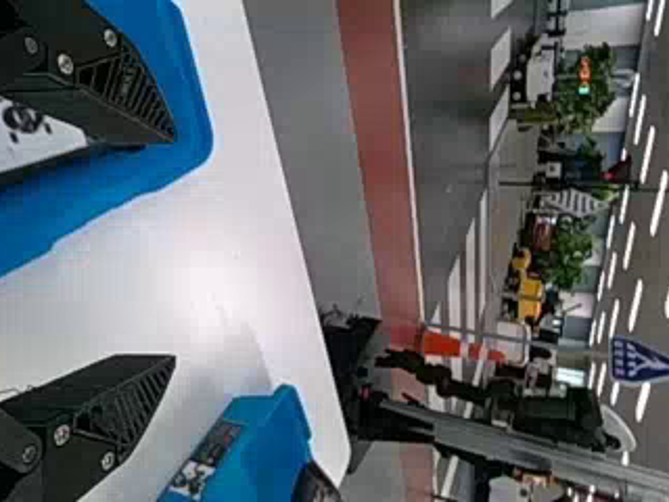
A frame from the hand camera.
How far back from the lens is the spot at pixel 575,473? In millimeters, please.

1745 millimeters.

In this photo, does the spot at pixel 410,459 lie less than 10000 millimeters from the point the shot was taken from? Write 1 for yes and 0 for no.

1

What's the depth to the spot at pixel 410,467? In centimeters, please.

460.7 centimeters.

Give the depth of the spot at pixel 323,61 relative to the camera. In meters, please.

2.166 meters.

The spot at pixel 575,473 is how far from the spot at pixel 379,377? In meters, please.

0.901 meters.

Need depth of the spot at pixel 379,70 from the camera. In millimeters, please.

2823 millimeters.

